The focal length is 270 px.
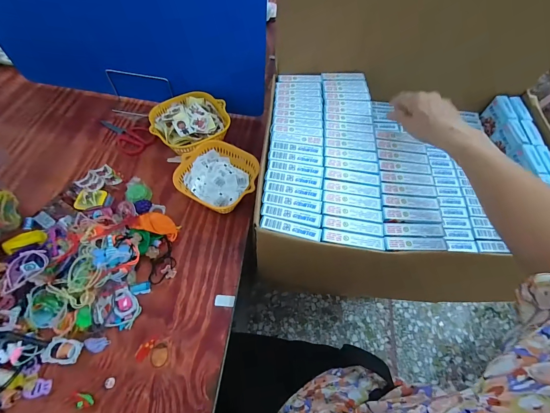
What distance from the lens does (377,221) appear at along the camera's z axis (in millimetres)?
411

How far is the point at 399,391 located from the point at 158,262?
0.396 meters

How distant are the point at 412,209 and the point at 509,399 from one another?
272 mm

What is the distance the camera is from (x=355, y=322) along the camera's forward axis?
1025mm

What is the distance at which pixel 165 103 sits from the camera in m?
0.592

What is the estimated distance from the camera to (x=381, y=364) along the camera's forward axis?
375 millimetres

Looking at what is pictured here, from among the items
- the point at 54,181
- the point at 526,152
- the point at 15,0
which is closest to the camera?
the point at 526,152

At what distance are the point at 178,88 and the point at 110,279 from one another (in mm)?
789

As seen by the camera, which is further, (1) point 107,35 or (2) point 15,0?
(1) point 107,35

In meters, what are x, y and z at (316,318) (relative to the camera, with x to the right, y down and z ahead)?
(0.160, 0.427, 1.031)

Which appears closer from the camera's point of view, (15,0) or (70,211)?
(70,211)

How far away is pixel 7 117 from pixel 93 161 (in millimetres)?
269

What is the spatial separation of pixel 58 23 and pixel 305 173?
77.6 centimetres

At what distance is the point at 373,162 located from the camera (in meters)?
0.459

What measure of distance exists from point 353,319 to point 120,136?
968mm

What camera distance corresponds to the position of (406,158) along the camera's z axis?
47.0 centimetres

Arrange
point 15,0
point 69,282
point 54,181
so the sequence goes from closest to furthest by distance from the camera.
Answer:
point 69,282, point 54,181, point 15,0

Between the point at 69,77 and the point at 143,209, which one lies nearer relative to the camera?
the point at 143,209

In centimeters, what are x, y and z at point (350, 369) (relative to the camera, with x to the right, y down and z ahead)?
(11.5, 24.8, 41.2)

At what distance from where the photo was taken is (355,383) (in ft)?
1.244

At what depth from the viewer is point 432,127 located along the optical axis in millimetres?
390

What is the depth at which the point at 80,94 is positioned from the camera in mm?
684

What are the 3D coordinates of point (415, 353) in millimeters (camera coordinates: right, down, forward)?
(510, 532, 983)
